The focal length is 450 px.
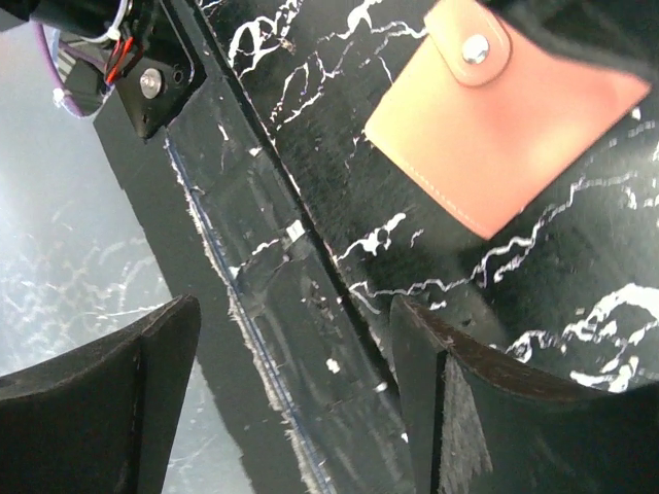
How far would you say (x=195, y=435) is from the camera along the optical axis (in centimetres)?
29.8

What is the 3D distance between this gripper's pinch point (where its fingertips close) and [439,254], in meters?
0.083

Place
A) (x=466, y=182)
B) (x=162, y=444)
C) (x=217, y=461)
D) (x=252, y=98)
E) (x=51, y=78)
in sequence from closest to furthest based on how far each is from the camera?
(x=162, y=444), (x=466, y=182), (x=252, y=98), (x=217, y=461), (x=51, y=78)

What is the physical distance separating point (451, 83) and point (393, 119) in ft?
0.088

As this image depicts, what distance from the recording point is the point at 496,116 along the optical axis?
16.6 cm

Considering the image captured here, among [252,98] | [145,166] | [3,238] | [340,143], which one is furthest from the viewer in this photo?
[3,238]

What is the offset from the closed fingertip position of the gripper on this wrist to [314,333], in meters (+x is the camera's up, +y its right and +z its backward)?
(-0.028, 0.005, -0.095)

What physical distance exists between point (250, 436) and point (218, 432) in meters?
0.029

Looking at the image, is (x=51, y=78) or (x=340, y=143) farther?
(x=51, y=78)

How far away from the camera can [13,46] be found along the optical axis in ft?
1.318

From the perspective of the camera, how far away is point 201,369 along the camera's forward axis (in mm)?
290

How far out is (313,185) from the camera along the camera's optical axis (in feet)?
0.771

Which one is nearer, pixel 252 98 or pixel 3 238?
pixel 252 98

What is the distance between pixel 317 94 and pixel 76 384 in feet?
0.627

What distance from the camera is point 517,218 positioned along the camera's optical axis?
0.184 m

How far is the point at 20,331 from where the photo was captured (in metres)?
0.440

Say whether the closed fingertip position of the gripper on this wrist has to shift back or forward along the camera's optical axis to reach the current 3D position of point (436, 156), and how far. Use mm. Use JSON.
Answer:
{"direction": "forward", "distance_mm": 30}

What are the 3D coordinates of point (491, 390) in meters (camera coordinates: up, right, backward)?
(-0.022, 0.025, -0.068)

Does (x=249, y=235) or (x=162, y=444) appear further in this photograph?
(x=249, y=235)

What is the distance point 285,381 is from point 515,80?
0.190m

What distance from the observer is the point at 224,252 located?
10.79 inches

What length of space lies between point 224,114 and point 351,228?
113mm

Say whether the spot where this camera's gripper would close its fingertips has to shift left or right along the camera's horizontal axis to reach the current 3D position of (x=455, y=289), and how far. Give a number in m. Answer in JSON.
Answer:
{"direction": "right", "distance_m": 0.068}

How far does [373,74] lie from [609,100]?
0.329 ft

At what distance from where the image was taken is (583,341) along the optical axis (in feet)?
0.571

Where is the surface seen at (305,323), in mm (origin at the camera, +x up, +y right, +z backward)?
(-42, -13, -246)

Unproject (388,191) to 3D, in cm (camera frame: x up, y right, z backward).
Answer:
(2.6, 2.8, -21.3)
